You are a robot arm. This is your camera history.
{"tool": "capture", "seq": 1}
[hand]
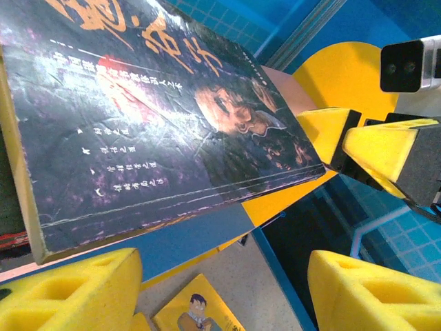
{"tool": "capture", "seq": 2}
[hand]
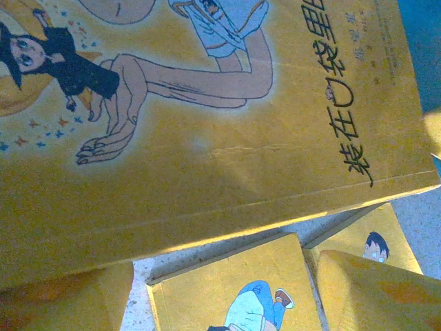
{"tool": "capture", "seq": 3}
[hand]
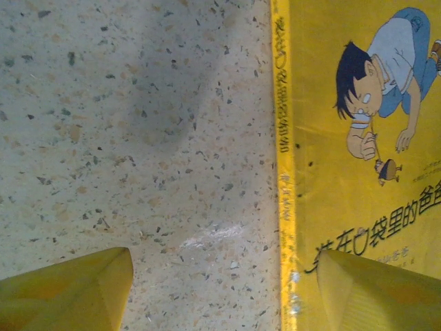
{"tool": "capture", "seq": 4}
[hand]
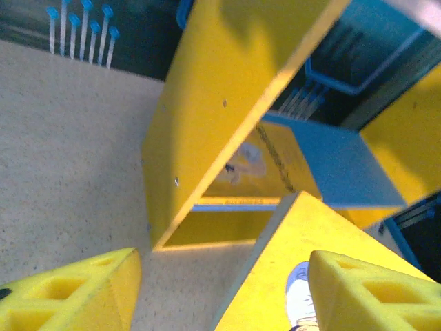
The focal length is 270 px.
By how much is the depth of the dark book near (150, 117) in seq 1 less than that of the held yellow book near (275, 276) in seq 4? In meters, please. 0.089 metres
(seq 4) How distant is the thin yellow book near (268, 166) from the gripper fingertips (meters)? 0.311 metres
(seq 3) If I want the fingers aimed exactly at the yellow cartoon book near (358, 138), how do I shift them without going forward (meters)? right by 0.069 metres, then up by 0.022 metres
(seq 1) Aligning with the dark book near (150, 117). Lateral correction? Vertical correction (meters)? left by 0.033 metres, then up by 0.038 metres
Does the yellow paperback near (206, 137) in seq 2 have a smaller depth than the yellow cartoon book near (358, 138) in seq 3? yes
